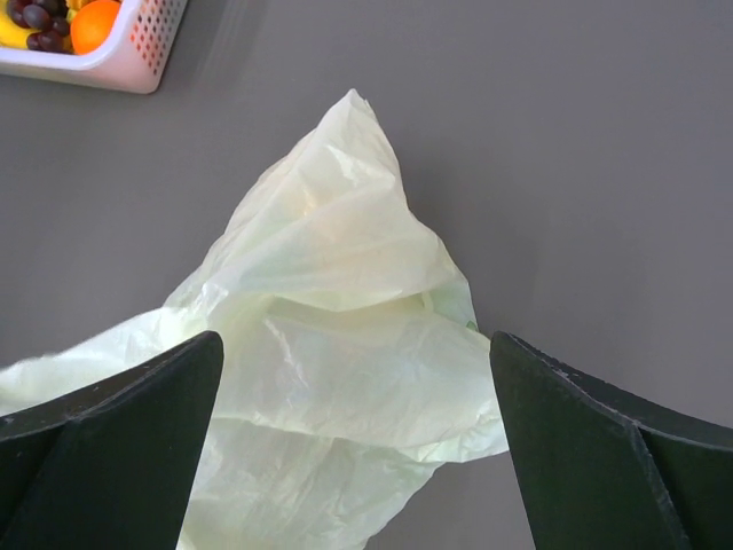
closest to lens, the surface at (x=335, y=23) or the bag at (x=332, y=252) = bag at (x=332, y=252)
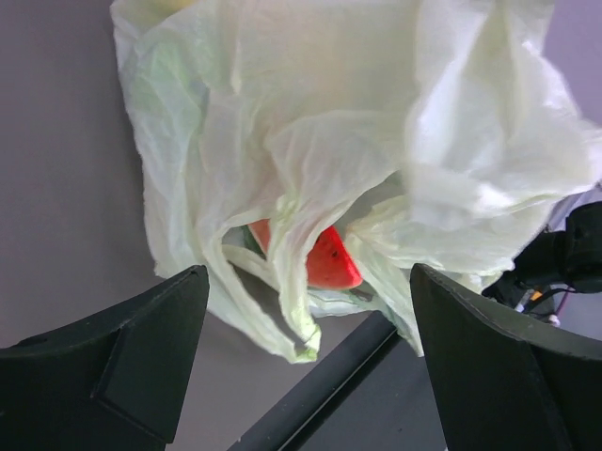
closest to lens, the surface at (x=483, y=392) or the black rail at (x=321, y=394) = surface at (x=483, y=392)
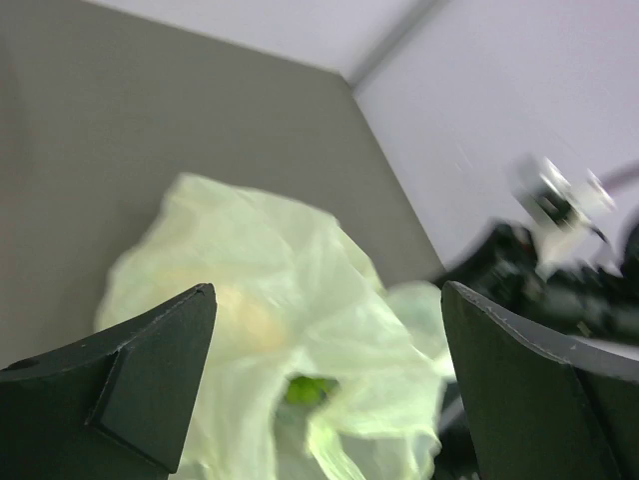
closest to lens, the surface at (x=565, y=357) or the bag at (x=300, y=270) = surface at (x=565, y=357)
